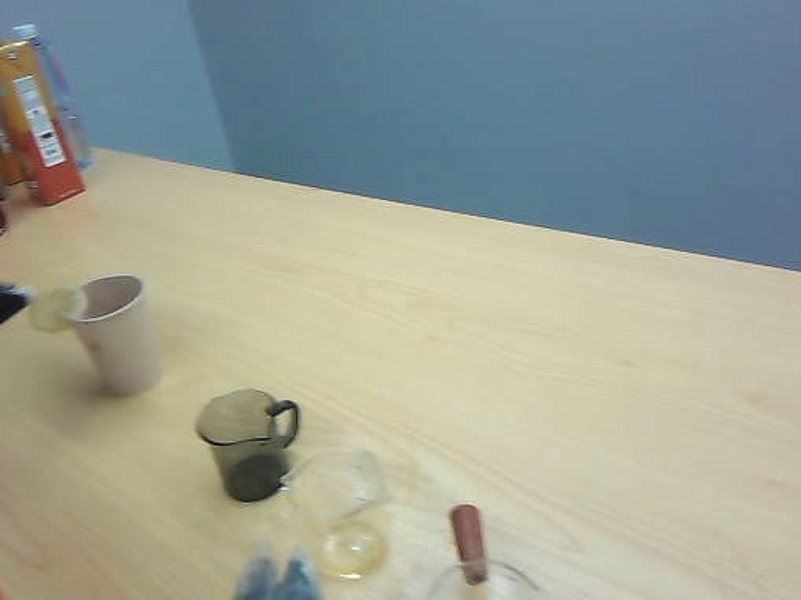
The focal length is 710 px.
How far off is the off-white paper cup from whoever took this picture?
Around 23.7 in.

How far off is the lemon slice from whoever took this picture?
Around 24.0 in.

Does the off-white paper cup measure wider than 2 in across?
Yes.

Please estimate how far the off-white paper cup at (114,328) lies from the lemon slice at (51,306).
Roughly 2.3 in.

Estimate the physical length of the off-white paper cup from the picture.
It's 4.3 in long.

